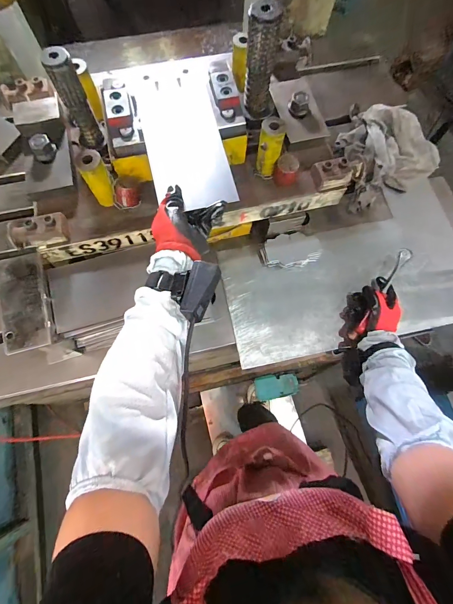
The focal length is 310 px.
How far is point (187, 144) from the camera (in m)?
0.503
